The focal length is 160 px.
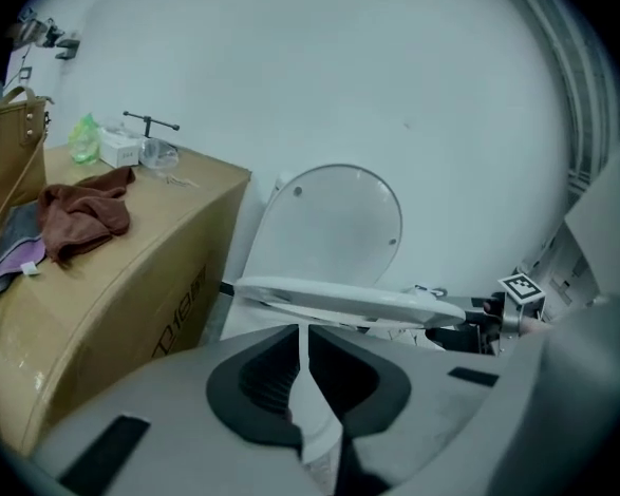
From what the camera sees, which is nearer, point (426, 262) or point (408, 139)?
point (408, 139)

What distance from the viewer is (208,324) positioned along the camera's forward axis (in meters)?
0.62

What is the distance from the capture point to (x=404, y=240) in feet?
2.20

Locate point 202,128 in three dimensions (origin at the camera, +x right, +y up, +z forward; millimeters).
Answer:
(-338, 384, 375)

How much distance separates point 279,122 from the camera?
40.1cm

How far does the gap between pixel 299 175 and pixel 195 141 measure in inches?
16.56

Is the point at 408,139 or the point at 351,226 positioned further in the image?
the point at 408,139

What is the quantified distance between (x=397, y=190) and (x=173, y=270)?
0.69 meters

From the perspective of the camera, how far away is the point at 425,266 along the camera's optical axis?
777 mm

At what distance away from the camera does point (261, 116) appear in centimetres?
38.5

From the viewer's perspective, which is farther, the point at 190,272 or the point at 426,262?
the point at 426,262

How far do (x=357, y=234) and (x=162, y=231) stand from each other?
366 mm

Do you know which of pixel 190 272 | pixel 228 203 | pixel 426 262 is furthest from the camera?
pixel 426 262

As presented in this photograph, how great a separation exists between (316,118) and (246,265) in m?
0.47

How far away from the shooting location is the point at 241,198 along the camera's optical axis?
497 mm

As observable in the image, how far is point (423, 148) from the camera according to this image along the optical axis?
0.45m

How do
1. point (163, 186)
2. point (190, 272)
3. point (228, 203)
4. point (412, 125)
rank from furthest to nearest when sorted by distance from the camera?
point (412, 125) → point (228, 203) → point (190, 272) → point (163, 186)

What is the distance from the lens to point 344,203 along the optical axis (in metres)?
0.33

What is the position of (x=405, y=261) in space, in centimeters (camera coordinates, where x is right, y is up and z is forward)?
(47.9, -6.6, 74.2)

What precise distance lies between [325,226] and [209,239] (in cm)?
26.9

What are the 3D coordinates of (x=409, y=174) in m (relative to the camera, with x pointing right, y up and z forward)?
(0.367, 0.269, 0.509)

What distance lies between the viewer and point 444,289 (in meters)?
0.90

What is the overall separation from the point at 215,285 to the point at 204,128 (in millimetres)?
578
